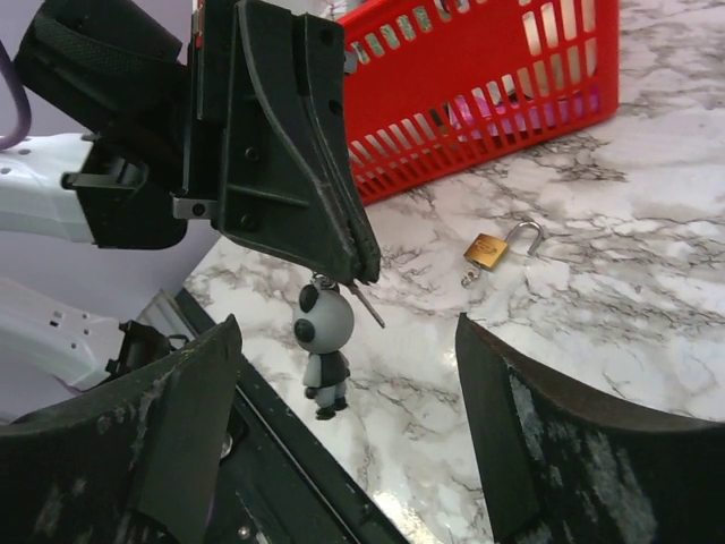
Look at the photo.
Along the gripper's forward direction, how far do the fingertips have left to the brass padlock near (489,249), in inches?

around 8.9 in

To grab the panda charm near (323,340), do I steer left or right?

left

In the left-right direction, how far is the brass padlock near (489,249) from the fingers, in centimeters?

right by 13.3 cm

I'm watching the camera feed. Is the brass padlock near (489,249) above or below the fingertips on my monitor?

above

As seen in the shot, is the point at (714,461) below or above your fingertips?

below

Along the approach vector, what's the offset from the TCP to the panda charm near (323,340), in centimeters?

around 1.3 cm

